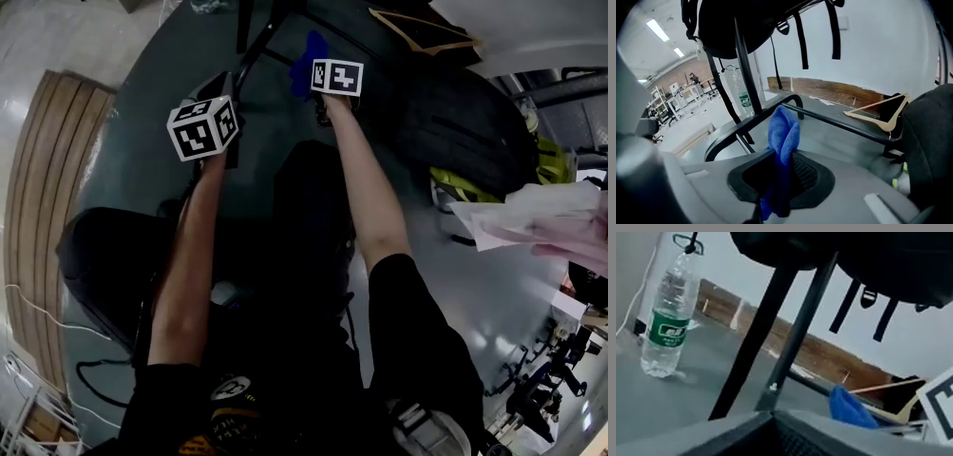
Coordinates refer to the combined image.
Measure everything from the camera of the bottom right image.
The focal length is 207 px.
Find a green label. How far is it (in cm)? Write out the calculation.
Position in the image: (668, 326)
Edges: (652, 326), (686, 335)
Apparent size = √((686 - 652)² + (335 - 326)²) = 35 px
Actual size ≈ 7.4 cm
Depth = focal length × actual size / apparent size = 207 × 7.4 / 35 = 43.8 cm
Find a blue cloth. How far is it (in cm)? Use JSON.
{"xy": [851, 409], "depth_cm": 27.2}
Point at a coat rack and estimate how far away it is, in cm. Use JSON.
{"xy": [805, 326], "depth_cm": 30.6}
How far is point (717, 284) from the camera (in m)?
0.885
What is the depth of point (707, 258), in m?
0.881
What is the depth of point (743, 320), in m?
0.878
